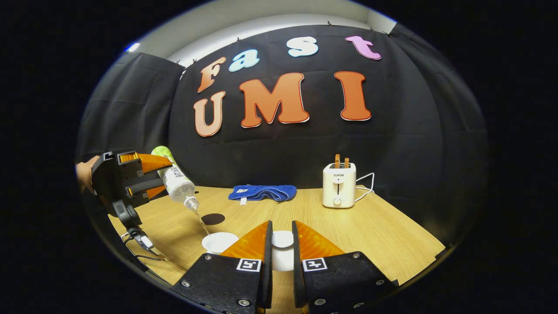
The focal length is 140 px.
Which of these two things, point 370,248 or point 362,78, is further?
point 362,78

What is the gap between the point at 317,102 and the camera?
56.9cm

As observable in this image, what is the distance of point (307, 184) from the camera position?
65.8cm

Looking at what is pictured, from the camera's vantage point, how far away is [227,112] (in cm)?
71.5

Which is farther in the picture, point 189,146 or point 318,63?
point 189,146

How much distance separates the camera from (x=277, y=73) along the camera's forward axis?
0.609 meters

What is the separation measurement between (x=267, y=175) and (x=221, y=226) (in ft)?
1.291

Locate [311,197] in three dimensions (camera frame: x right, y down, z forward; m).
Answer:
(0.134, 0.178, 0.558)

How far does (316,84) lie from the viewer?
553 mm

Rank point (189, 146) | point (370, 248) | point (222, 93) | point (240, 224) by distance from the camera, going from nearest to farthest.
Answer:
point (370, 248) → point (240, 224) → point (222, 93) → point (189, 146)

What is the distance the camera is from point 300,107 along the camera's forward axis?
59.8 cm

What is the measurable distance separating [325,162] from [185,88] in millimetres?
1309

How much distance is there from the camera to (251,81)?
2.146 feet

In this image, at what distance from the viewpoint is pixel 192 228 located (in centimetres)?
32.7

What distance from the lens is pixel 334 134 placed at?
1.889ft

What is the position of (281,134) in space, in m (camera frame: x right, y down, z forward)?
(0.006, -0.142, 0.648)

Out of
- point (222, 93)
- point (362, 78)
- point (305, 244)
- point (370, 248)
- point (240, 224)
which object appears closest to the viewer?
point (305, 244)

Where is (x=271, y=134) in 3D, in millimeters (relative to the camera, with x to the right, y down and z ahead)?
(-43, -146, 664)

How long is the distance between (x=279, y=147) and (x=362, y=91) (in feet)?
1.655

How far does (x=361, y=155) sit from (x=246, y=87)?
2.348 ft

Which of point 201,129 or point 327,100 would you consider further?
point 201,129

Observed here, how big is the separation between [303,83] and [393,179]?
67.2cm

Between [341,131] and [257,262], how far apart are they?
61.2 centimetres
